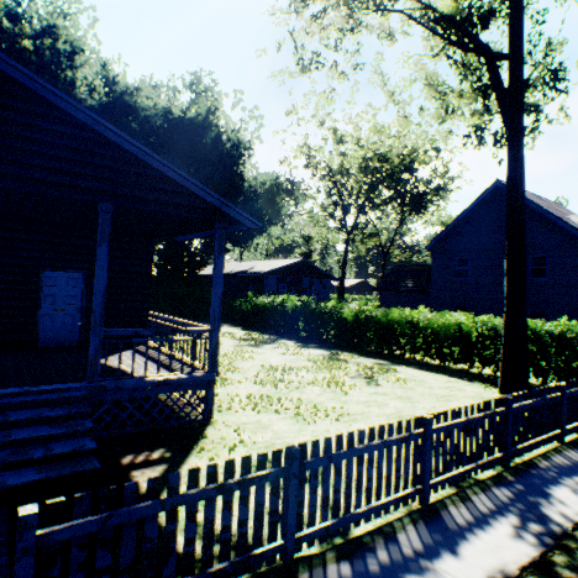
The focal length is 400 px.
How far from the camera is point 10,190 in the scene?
6616 mm

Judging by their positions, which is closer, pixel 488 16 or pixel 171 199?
pixel 171 199

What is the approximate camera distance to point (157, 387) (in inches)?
324

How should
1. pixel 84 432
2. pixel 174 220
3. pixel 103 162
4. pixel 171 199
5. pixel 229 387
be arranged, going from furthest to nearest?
pixel 229 387 > pixel 174 220 > pixel 171 199 > pixel 103 162 > pixel 84 432

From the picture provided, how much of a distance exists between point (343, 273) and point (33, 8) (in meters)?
43.7

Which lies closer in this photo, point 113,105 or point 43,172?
point 43,172

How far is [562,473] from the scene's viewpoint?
723 cm

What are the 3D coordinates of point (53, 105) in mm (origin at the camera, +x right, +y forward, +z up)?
(-4184, 6715, 3254)

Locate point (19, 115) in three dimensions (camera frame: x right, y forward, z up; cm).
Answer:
(-463, 647, 297)

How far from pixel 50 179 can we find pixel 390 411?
9.36 m

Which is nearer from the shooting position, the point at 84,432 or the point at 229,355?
the point at 84,432

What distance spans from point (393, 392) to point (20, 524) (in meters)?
11.2

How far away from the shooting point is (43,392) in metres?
6.80

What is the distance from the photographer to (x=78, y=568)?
3.22m

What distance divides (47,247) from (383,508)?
35.3 feet

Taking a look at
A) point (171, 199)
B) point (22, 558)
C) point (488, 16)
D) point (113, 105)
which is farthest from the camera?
point (113, 105)

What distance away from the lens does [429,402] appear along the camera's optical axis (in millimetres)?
11754

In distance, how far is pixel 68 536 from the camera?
10.2 feet

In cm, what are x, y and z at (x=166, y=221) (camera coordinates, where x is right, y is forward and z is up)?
(-295, 926, 161)

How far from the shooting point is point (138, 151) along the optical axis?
7.20 m

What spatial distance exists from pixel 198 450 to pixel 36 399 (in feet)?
9.50

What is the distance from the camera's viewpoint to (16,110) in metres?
6.44

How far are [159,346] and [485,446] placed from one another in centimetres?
642
